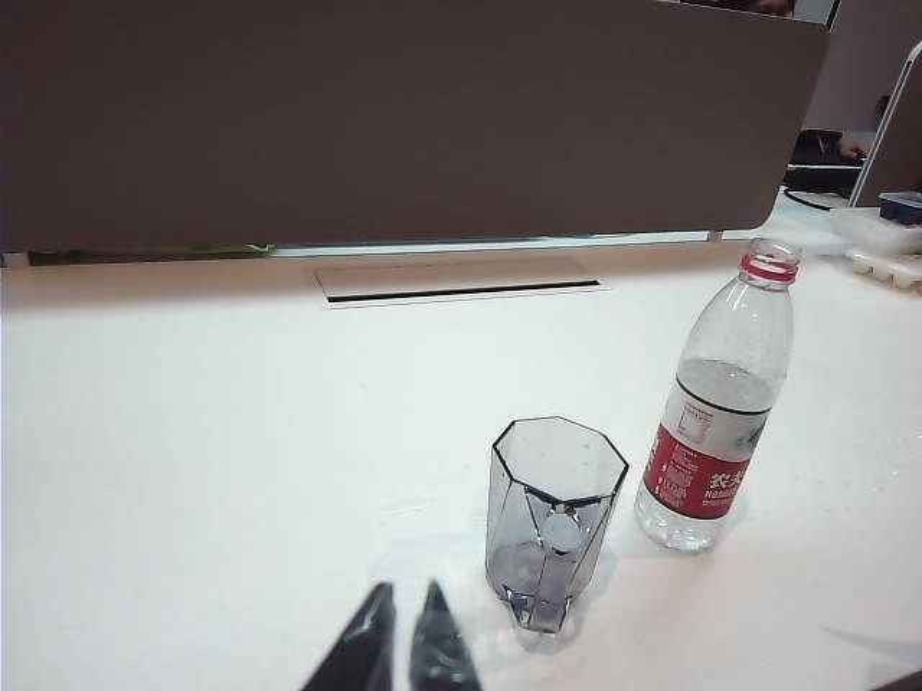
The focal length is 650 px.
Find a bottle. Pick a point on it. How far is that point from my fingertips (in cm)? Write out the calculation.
Where the fingertips would meet: pixel (409, 609), depth ~ 9.5 cm
Bottle: pixel (731, 373), depth ~ 41.4 cm
Ahead = object depth - fingertip depth = 41.4 - 9.5 = 31.9 cm
Right of the fingertips ~ 17.2 cm
Down from the fingertips ~ -2.1 cm
Distance = sqrt(ahead**2 + right**2 + down**2) = sqrt(31.9**2 + 17.2**2 + (-2.1)**2) = 36.3 cm
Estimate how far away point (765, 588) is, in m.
0.45
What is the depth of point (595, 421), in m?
0.61
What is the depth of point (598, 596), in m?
0.43
